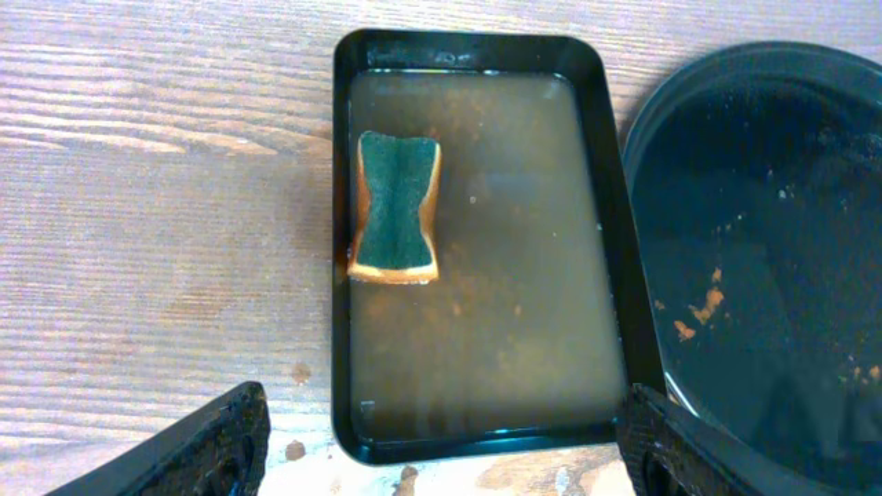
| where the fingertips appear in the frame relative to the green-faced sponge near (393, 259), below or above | Below |
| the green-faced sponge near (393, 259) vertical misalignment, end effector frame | 4.8 cm down |
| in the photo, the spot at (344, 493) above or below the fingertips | Below |
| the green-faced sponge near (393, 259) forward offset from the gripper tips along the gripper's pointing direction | 16.1 cm |
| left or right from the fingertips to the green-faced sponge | Left |
